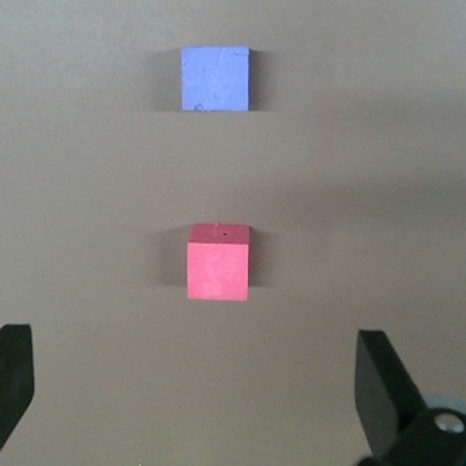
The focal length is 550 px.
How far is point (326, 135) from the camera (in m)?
0.571
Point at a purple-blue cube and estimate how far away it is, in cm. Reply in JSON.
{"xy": [214, 70], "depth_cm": 50.5}
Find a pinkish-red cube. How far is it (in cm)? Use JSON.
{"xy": [217, 247], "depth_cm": 53.6}
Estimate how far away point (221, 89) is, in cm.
50.8
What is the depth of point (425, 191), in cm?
57.8
